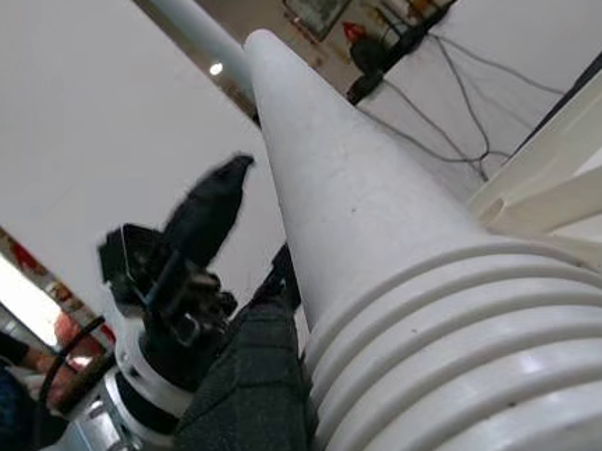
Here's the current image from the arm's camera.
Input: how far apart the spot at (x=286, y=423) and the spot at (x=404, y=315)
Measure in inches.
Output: 0.8
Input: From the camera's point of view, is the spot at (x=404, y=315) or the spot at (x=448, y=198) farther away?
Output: spot at (x=448, y=198)
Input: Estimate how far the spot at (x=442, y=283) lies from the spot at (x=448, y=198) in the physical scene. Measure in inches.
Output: 1.7
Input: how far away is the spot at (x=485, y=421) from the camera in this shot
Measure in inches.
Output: 2.5
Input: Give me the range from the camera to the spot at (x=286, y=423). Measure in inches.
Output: 2.8
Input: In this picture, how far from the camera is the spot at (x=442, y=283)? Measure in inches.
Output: 3.1
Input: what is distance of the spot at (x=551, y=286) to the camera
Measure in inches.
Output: 3.1
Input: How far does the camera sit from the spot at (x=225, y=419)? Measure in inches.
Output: 2.8
